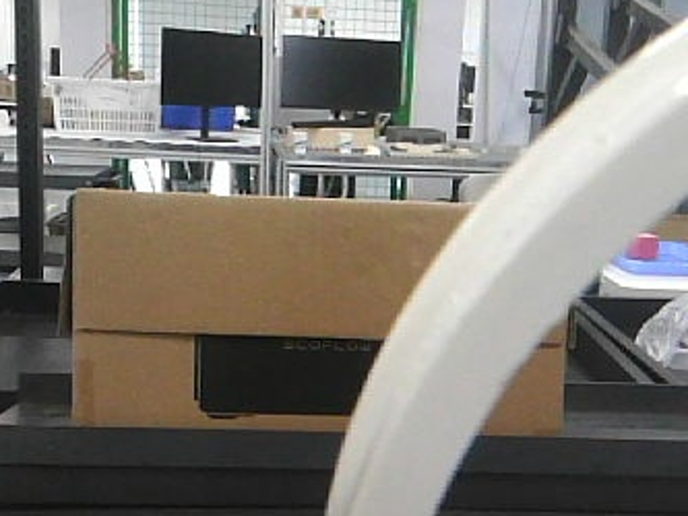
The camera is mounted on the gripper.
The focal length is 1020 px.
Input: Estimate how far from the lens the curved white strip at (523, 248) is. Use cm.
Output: 7.5 centimeters
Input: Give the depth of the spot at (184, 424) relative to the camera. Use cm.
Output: 92.2 centimeters
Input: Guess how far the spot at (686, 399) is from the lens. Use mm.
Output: 1163 millimeters
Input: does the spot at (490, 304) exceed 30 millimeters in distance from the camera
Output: Yes
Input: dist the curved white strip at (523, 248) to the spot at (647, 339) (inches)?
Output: 68.2 inches
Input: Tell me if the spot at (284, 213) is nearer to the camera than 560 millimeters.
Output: No
